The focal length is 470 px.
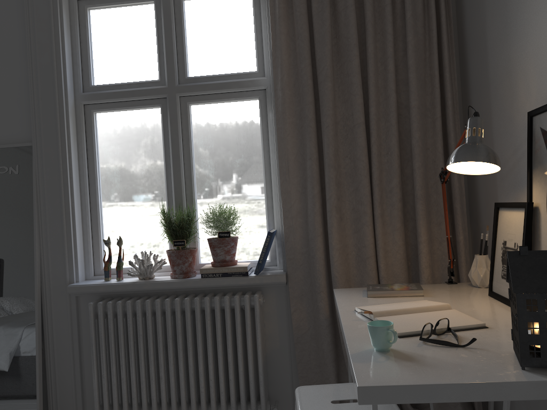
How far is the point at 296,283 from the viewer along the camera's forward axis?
2.25 m

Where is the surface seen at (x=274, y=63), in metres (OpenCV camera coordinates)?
(0.00, -0.66, 2.24)

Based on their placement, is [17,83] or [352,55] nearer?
[352,55]

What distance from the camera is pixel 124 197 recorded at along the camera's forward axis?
2.52 m

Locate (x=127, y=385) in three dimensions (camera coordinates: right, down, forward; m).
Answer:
(-0.71, 0.88, 2.30)

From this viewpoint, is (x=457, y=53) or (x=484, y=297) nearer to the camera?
(x=484, y=297)

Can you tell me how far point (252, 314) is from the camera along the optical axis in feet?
7.54

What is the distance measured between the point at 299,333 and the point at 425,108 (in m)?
1.20

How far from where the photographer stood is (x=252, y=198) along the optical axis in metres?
2.47

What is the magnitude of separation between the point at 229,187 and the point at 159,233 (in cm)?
44

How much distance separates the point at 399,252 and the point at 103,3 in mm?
1985

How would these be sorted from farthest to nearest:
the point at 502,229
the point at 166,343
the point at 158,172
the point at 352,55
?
the point at 158,172
the point at 166,343
the point at 352,55
the point at 502,229

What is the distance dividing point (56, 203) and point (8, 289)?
0.49m

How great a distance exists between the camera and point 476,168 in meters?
1.62

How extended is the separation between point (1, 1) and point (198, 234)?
1585 millimetres

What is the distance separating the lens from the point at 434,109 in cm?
216

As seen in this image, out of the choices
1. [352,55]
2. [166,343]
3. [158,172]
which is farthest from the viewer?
[158,172]

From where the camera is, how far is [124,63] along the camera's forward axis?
2.53 meters

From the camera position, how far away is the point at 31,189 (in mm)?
2403

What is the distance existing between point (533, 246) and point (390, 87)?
1.02 metres

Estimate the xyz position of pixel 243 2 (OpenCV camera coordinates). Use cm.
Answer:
(-15, -105, 247)

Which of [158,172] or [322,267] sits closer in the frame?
[322,267]

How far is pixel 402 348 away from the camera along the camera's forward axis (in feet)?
3.82
